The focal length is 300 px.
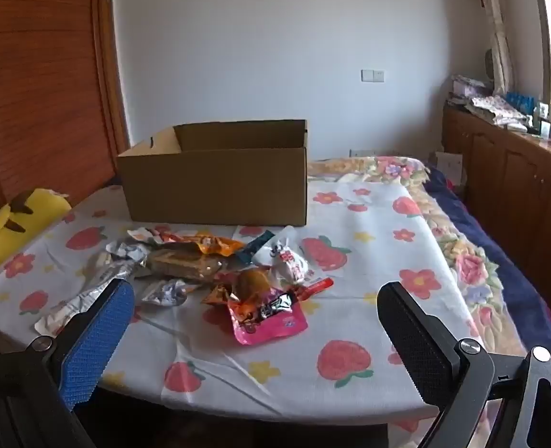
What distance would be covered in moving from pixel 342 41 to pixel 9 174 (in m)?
2.036

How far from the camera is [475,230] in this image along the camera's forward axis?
849mm

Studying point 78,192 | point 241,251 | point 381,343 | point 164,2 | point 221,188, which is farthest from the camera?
point 164,2

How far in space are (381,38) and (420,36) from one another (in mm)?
311

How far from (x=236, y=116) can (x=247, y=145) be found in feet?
5.229

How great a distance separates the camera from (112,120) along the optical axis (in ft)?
3.799

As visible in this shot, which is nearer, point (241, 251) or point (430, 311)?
point (430, 311)

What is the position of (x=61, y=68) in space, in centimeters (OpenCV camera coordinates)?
(-80.9, -57.2, 78.1)

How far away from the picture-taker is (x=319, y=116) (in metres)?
2.019

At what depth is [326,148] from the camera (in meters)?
2.134

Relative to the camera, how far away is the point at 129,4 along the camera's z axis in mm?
1612

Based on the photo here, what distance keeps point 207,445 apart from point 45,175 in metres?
0.971

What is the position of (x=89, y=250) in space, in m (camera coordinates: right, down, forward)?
(-0.292, 0.048, 0.398)

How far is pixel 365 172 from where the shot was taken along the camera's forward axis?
50.76 inches

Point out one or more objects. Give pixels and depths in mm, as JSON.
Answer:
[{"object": "flowered blanket", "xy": [469, 263], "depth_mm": 708}, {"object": "pink packet", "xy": [269, 318], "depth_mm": 277}, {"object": "box", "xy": [216, 186], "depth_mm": 426}]

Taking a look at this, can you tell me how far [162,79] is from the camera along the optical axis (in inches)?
76.59

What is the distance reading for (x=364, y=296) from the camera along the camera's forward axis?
0.310 m
